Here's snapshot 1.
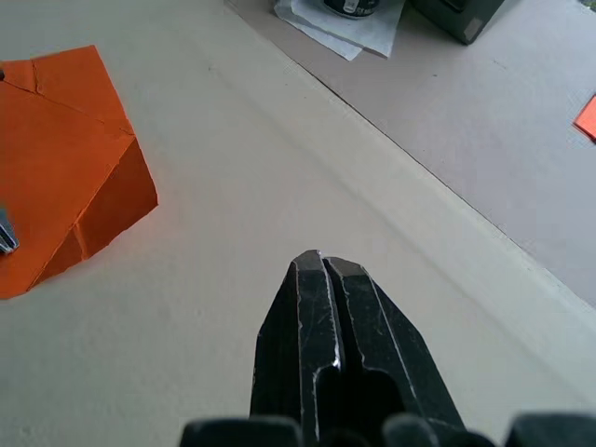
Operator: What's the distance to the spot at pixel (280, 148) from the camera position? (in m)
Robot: 0.226
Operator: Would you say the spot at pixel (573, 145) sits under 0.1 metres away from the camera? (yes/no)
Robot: No.
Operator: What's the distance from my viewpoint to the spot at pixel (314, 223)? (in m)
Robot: 0.209
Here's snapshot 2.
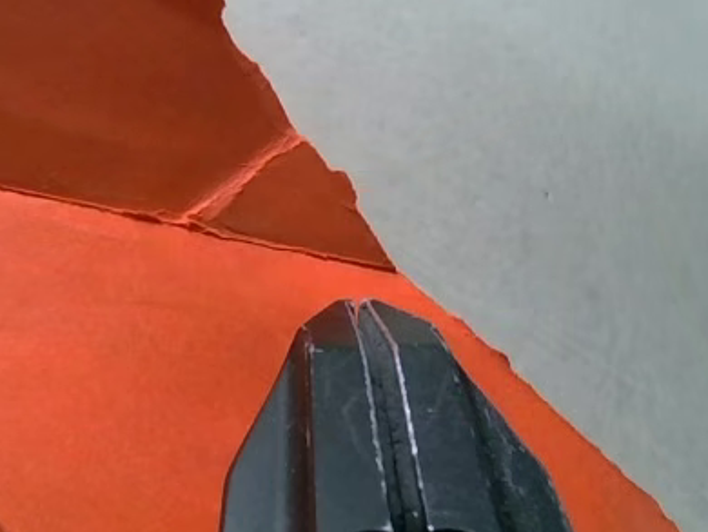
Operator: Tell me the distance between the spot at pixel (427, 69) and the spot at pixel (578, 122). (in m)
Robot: 0.049
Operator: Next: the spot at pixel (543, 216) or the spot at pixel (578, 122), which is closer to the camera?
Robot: spot at pixel (543, 216)
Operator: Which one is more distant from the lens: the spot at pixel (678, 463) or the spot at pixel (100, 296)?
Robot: spot at pixel (678, 463)
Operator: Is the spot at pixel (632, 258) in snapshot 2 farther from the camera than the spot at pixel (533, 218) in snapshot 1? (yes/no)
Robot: No.
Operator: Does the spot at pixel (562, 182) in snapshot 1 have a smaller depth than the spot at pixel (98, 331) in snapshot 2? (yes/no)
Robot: No.
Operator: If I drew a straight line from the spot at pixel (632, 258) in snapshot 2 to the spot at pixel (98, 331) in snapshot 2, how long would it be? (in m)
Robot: 0.125
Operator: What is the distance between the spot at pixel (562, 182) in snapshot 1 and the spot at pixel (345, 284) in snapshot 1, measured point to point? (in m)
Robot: 0.275
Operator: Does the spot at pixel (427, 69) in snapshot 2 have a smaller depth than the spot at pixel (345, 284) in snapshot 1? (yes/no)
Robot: No.
